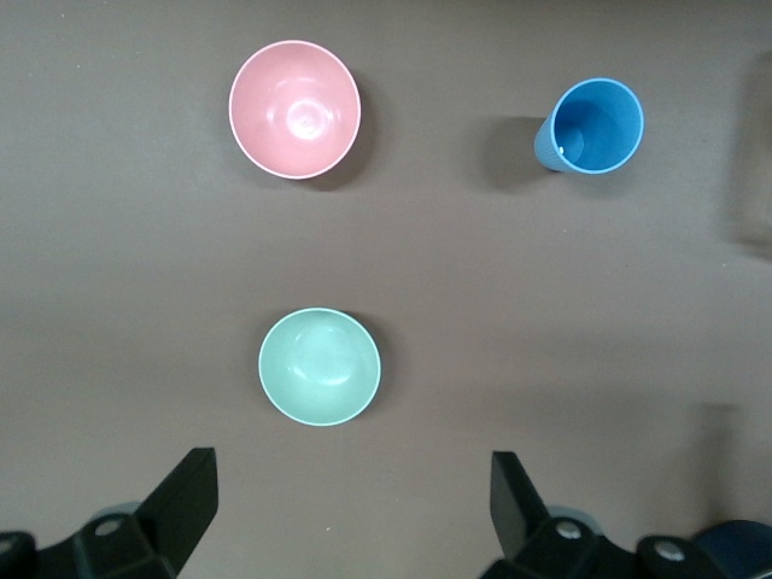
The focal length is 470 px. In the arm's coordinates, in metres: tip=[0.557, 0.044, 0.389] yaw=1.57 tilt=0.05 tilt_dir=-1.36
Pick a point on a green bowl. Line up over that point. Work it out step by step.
Green bowl: at (320, 361)
Where the gripper would land: (391, 300)
Error right in the picture ≈ -0.086 m
Error up in the picture ≈ -0.073 m
Picture right, in the arm's axes = (cos(yaw), sin(yaw)) = (cos(1.57), sin(1.57)) = (0.001, 1.000)
Picture up, in the arm's axes = (-sin(yaw), cos(yaw)) = (-1.000, 0.001)
Move = error right · picture right + error up · picture up = -0.086 · (0.001, 1.000) + (-0.073) · (-1.000, 0.001) = (0.073, -0.086) m
New position = tip + move = (0.557, 0.044) + (0.073, -0.086) = (0.630, -0.042) m
Length of the move = √(0.073² + (-0.086)²) = 0.113 m
Lined up before moving (within 0.02 m)? 0.113 ≥ 0.02, so no
